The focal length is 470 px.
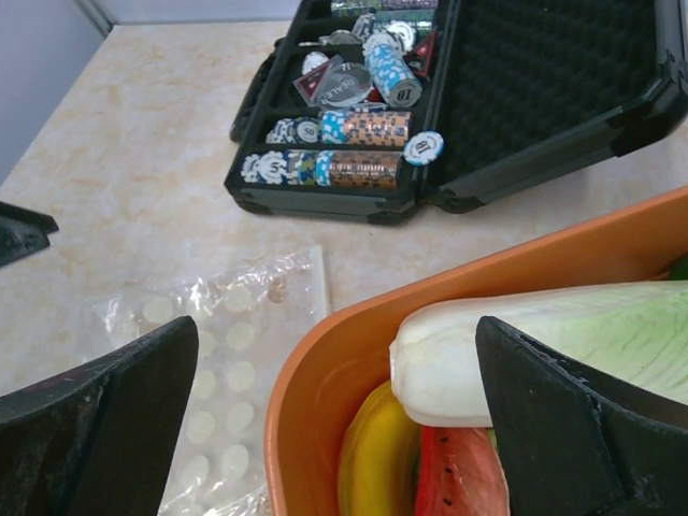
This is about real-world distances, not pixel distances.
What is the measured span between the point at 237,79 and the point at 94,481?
26.09 inches

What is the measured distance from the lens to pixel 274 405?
252 mm

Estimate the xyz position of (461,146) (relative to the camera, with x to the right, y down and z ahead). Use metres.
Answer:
(0.111, -0.105, 0.439)

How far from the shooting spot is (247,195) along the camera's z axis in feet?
1.623

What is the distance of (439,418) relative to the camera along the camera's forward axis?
24.7cm

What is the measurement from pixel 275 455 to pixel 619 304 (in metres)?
0.191

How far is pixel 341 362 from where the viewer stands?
0.978 ft

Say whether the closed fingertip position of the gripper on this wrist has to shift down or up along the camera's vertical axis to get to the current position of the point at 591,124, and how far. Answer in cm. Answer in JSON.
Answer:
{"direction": "up", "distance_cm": 10.8}

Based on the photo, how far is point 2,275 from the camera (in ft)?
1.967

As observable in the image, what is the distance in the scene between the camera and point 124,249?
565 millimetres

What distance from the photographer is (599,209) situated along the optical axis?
0.438 m

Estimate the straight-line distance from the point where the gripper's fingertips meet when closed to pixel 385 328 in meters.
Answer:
0.142

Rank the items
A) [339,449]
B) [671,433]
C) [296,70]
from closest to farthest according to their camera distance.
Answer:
[671,433]
[339,449]
[296,70]

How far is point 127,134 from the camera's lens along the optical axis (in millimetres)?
671

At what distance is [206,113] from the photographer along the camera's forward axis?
2.129ft

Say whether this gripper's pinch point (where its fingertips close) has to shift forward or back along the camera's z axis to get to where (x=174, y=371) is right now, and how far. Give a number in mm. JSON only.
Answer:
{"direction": "back", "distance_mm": 20}

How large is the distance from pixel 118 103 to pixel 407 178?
513mm

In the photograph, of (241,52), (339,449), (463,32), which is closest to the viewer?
(339,449)

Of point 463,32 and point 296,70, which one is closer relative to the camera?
point 463,32

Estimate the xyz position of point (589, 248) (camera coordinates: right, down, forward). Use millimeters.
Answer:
(148, -5, 277)

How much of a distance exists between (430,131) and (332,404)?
0.281m

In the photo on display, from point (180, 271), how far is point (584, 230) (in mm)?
420

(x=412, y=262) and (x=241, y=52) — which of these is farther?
(x=241, y=52)

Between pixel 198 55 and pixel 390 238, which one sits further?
pixel 198 55

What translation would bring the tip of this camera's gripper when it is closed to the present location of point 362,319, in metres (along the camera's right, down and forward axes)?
(0.014, 0.015, 0.127)

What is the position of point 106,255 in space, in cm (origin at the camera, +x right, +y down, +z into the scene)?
(-29.0, -0.3, 56.9)

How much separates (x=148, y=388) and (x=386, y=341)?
0.202m
